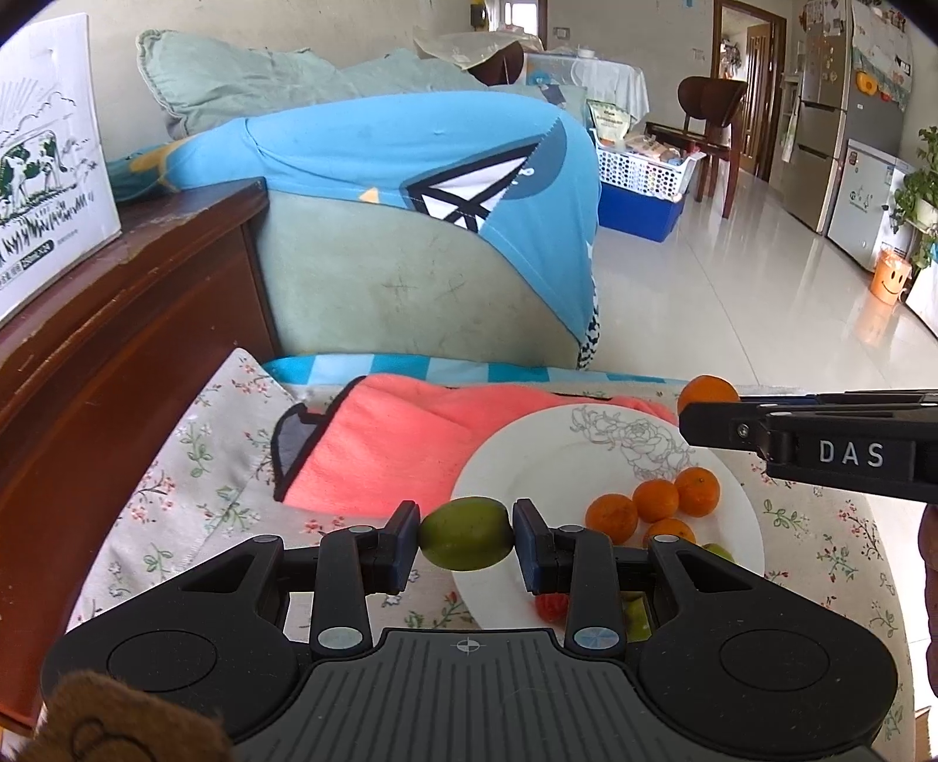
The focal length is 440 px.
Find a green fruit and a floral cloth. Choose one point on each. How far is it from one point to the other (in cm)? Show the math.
Green fruit: pixel (467, 536), depth ≈ 13.5 cm
Floral cloth: pixel (203, 498), depth ≈ 26.6 cm
Gap across the image ≈ 19.0 cm
Depth gap = 26.6 - 13.5 = 13.1 cm
Distance = √(gap across the image² + depth gap²) = √(19.0² + 13.1²) = 23.1 cm
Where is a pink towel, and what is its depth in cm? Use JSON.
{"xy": [402, 438], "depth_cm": 29.2}
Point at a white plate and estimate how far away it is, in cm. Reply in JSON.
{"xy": [568, 456], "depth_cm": 29.6}
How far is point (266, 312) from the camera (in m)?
0.414
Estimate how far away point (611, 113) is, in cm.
130.8
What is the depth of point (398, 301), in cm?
39.7
